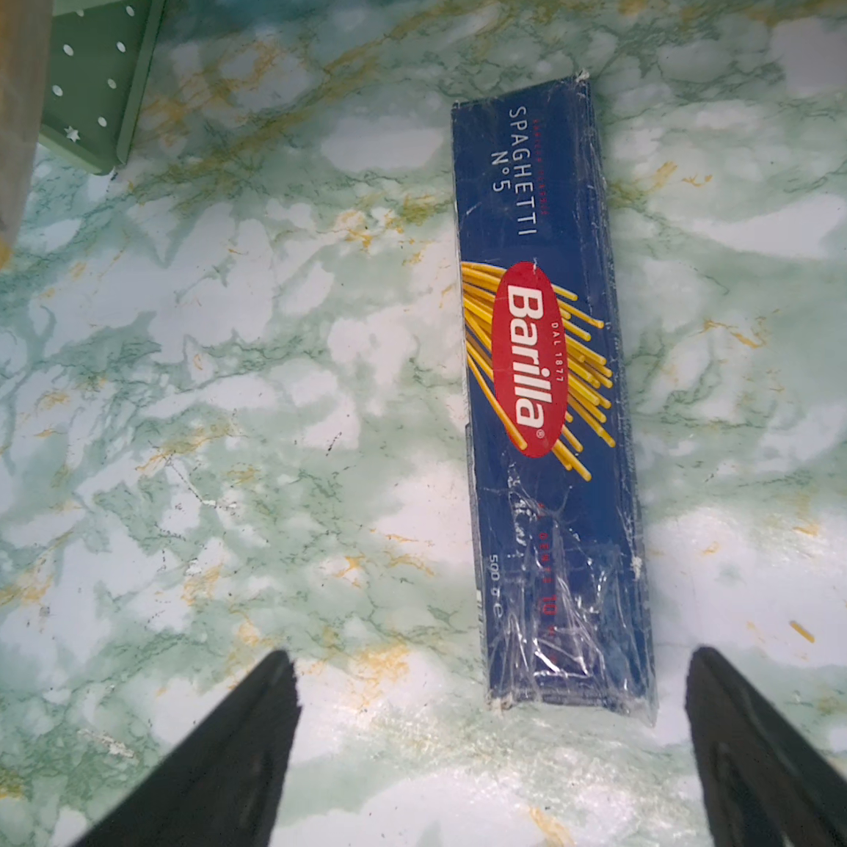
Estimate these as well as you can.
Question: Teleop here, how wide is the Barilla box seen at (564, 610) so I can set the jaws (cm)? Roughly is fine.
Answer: 7 cm

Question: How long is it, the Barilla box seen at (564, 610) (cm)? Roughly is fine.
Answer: 26 cm

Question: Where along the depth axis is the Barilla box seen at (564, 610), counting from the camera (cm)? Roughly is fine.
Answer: 19 cm

